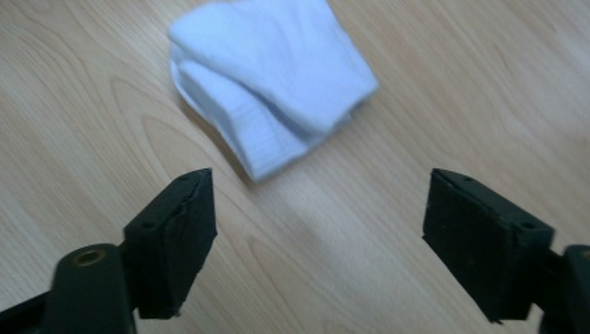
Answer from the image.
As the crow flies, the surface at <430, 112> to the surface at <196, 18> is 154 mm.
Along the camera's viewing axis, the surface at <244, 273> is 158 mm out.
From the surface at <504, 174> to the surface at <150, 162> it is 223 mm.
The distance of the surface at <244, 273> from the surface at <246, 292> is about 10 mm.
